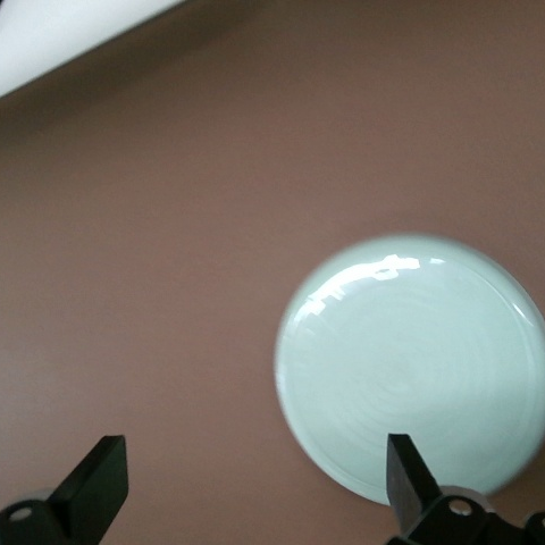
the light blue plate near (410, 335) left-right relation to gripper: right
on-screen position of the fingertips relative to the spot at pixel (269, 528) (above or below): above
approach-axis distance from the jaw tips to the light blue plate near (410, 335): 12.3 centimetres
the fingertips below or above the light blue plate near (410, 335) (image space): below
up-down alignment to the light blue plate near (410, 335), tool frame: 1.4 centimetres up
